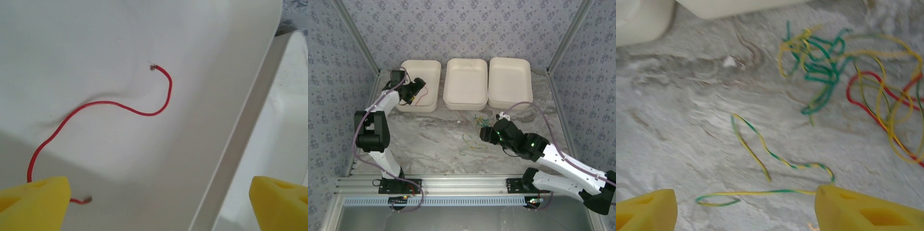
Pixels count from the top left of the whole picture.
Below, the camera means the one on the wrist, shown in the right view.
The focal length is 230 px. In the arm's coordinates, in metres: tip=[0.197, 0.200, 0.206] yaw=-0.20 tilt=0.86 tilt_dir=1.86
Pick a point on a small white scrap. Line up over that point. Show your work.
Small white scrap: pixel (729, 61)
Where the gripper would land: (825, 185)
Offset right in the picture ≈ -0.118 m
Offset up in the picture ≈ 0.182 m
Picture right, in the arm's axes = (cos(yaw), sin(yaw)) = (cos(-0.20), sin(-0.20)) = (0.980, -0.199)
Picture up, in the arm's axes = (-sin(yaw), cos(yaw)) = (0.199, 0.980)
Move = offset right · picture right + offset up · picture up = -0.118 · (0.980, -0.199) + 0.182 · (0.199, 0.980) = (-0.079, 0.202) m
Goal = tip + move = (0.197, 0.200) + (-0.079, 0.202) = (0.118, 0.402) m
Distance to move = √((-0.079)² + 0.202²) = 0.217 m
Lined up before moving (within 0.02 m)? 0.217 ≥ 0.02, so no
